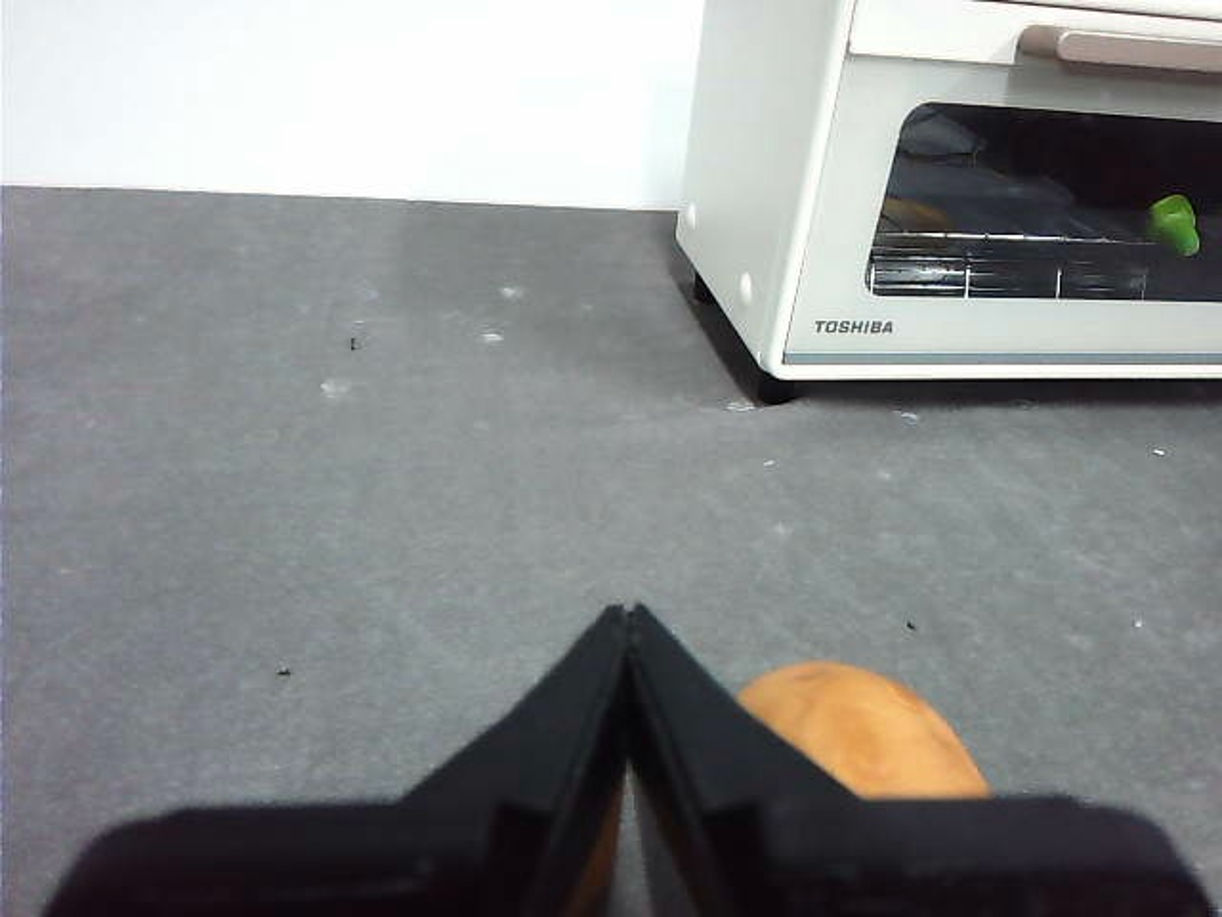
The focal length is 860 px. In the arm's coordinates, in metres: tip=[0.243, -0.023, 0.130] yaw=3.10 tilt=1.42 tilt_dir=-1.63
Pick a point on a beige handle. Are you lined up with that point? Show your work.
Beige handle: pixel (1075, 46)
Spot straight below the gripper: below the picture
Gap right in the picture ≈ 0.171 m
Gap up in the picture ≈ 0.290 m
Picture right, in the arm's axes = (cos(yaw), sin(yaw)) = (cos(3.10), sin(3.10)) = (-0.999, 0.042)
Picture up, in the arm's axes = (-sin(yaw), cos(yaw)) = (-0.042, -0.999)
Move = gap right · picture right + gap up · picture up = 0.171 · (-0.999, 0.042) + 0.290 · (-0.042, -0.999) = (-0.183, -0.283) m
New position = tip + move = (0.243, -0.023) + (-0.183, -0.283) = (0.060, -0.306) m
Length of the move = √((-0.183)² + (-0.283)²) = 0.337 m
Lined up (within 0.02 m)? 0.337 ≥ 0.02, so no
